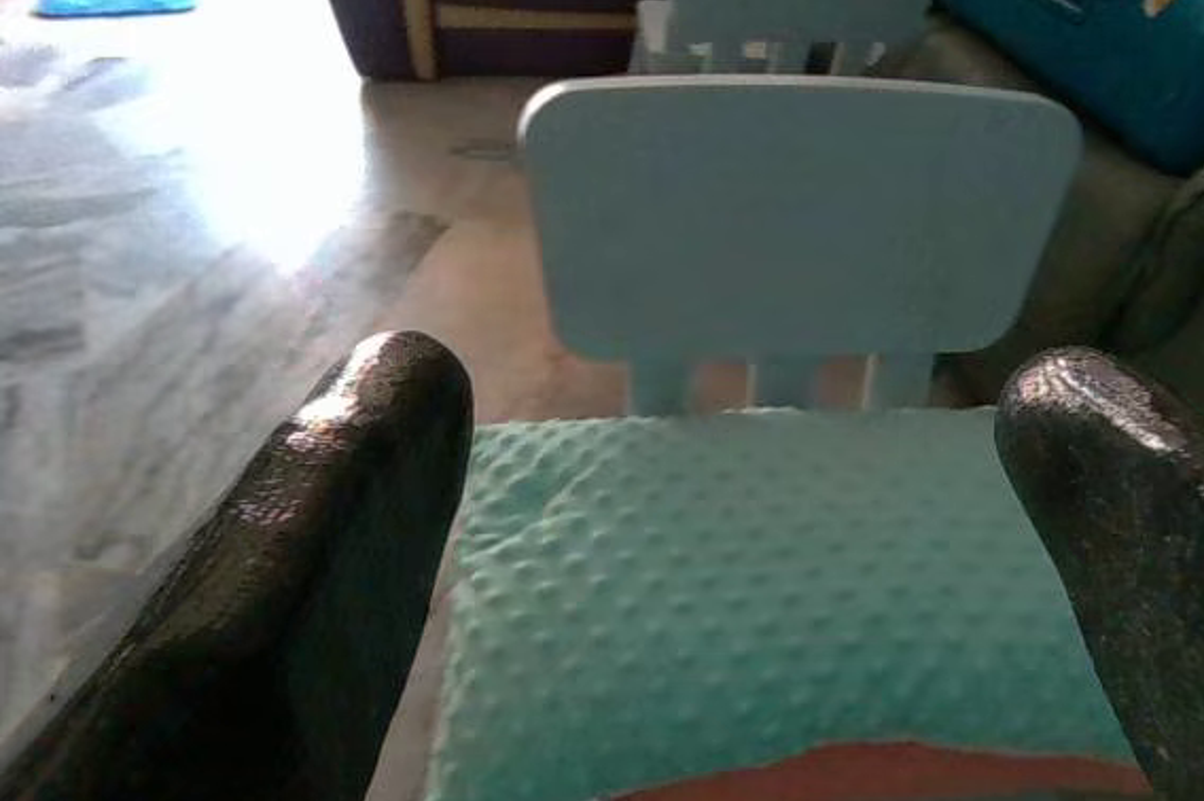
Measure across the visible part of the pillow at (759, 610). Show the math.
Actual size ≈ 21.4 cm
Edges: (738, 414), (777, 766)
Apparent size = √((777 - 738)² + (766 - 414)²) = 354 px
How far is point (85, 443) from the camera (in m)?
1.072
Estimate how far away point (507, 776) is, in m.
0.426
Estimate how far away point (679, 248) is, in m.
0.559
